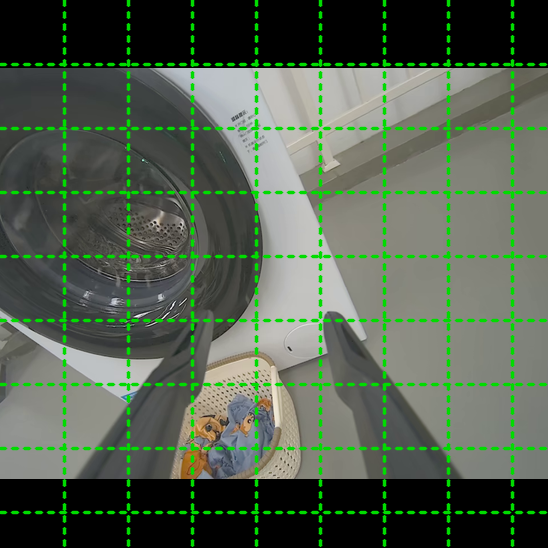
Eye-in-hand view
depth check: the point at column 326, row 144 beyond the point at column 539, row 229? Yes
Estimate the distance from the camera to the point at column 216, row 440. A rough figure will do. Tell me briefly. The point at column 216, row 440 sits about 54 cm away.
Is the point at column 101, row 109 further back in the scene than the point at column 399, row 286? No
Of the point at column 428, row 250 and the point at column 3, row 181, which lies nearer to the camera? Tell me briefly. Closer: the point at column 3, row 181
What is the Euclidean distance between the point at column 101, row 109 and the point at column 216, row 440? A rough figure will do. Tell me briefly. Just about 56 cm.
